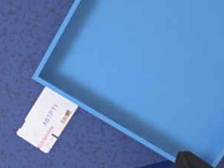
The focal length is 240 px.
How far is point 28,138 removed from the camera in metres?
0.337

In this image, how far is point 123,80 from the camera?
1.108 feet

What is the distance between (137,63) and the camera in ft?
1.106

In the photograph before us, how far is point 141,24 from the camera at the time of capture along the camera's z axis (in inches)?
13.15

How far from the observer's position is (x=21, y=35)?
0.328 meters

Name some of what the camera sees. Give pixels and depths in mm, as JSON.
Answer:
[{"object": "card", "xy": [47, 120], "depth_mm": 337}, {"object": "tray", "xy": [181, 31], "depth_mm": 338}]
